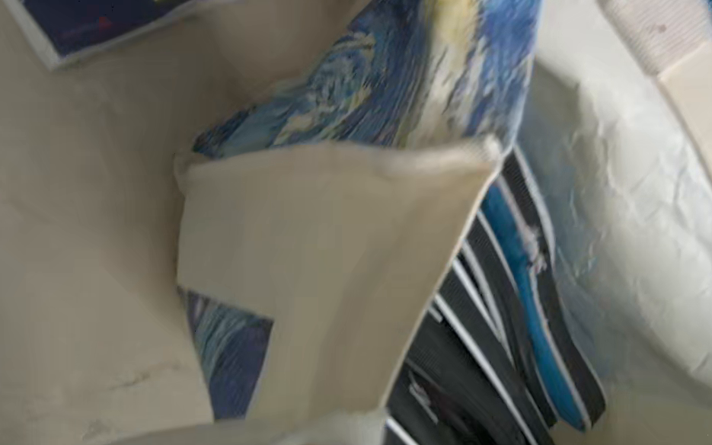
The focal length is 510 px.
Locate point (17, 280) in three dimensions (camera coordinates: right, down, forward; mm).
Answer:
(-174, 27, 268)

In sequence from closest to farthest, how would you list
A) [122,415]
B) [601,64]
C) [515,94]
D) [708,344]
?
1. [515,94]
2. [601,64]
3. [708,344]
4. [122,415]

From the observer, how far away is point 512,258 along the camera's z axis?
0.826 feet

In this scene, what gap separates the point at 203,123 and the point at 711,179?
30.1cm

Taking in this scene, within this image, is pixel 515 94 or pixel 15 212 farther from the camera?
pixel 15 212

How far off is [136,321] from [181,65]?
0.542 feet

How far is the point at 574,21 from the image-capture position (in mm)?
207

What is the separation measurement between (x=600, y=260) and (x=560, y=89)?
88 millimetres

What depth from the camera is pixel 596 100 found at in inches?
8.47

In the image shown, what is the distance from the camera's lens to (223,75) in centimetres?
37.8

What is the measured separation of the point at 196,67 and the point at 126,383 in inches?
7.95

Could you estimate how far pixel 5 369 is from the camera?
0.26 metres

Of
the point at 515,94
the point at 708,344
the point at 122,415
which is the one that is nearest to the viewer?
the point at 515,94

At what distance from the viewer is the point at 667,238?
23.1 centimetres

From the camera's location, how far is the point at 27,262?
27.3 cm

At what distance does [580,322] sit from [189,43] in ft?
1.02

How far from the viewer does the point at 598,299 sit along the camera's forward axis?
0.27 m

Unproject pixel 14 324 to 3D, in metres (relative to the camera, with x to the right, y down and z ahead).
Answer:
(-0.172, 0.048, 0.264)

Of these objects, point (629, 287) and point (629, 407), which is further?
point (629, 407)

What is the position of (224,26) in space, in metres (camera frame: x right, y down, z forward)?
(-0.100, -0.141, 0.387)

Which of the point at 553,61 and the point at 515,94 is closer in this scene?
the point at 515,94

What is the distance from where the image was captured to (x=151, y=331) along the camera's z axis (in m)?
0.31

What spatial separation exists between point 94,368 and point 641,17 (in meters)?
0.31
